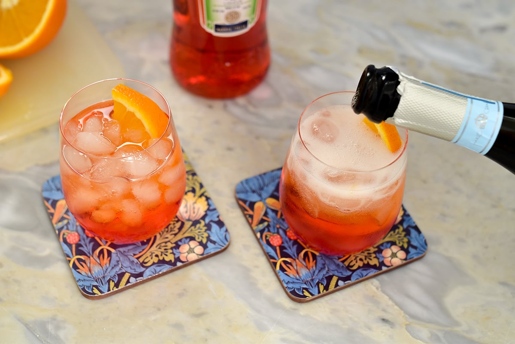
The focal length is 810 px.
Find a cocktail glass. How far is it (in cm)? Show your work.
Pixel: (119, 167)
Edge pixels: (88, 85), (146, 238)
Apparent size = √((146 − 88)² + (238 − 85)²) = 164 px
Real size ≈ 11.0 cm
Depth = focal length × real size / apparent size = 810 × 11.0 / 164 = 54.3 cm
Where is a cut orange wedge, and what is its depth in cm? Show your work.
Pixel: (138, 112)
Edge pixels: (111, 92), (164, 131)
Apparent size = √((164 − 111)² + (131 − 92)²) = 66 px
Real size ≈ 4.4 cm
Depth = focal length × real size / apparent size = 810 × 4.4 / 66 = 54.0 cm
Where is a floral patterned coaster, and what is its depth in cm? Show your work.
Pixel: (311, 262)
Edge pixels: (245, 216), (421, 256)
Apparent size = √((421 − 245)² + (256 − 216)²) = 180 px
Real size ≈ 13.4 cm
Depth = focal length × real size / apparent size = 810 × 13.4 / 180 = 60.3 cm
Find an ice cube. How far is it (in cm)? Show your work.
Pixel: (93, 143)
Edge pixels: (75, 138), (115, 149)
Apparent size = √((115 − 75)² + (149 − 138)²) = 41 px
Real size ≈ 2.7 cm
Depth = focal length × real size / apparent size = 810 × 2.7 / 41 = 53.3 cm
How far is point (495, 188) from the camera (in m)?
0.655
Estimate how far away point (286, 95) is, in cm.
71.8
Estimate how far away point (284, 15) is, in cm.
78.6
